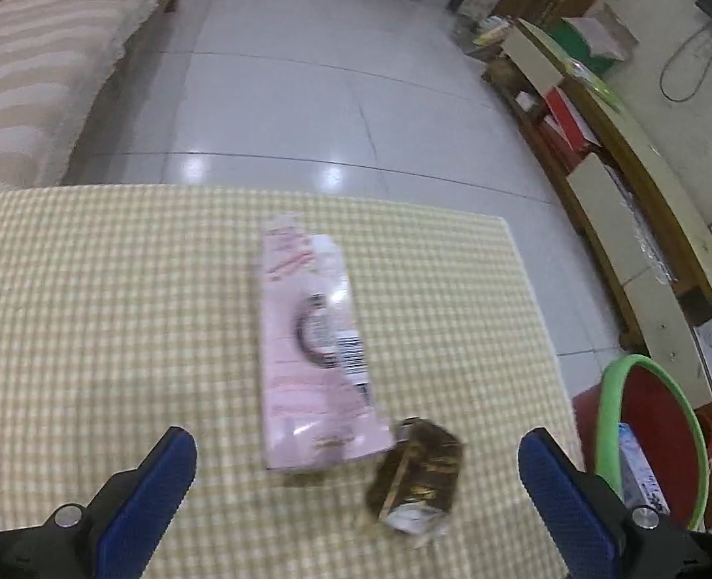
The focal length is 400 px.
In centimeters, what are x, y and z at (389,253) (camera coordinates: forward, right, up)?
(35.1, 2.9, 3.2)

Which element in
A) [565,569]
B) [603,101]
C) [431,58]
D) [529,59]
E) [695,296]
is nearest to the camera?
[565,569]

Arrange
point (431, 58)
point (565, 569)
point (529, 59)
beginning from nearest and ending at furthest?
point (565, 569) < point (529, 59) < point (431, 58)

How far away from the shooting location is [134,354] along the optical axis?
23.4cm

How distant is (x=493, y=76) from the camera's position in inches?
67.48

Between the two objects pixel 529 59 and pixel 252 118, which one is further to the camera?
pixel 529 59

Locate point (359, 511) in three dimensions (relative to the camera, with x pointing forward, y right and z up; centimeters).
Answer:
(23.0, 0.2, -14.2)

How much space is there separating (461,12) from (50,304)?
10.304 feet

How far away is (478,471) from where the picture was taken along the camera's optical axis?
0.272 metres

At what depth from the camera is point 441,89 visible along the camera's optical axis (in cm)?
155.8

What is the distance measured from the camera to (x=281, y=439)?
21.5 cm

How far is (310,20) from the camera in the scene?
1.577m

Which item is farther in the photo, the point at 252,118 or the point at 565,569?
the point at 252,118

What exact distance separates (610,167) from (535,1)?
1.381 m

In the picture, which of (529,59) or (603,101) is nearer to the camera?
(603,101)

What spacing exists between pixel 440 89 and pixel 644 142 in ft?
2.860

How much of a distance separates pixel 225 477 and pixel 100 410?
0.299ft

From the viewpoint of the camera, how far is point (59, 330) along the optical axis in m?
0.221

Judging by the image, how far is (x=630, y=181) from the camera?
3.562ft

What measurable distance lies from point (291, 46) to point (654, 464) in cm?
167.9

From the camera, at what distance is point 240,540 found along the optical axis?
198mm

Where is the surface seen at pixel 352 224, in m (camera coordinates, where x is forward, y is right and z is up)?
(0.355, -0.003, 0.058)

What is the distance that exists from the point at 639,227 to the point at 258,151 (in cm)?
117.9
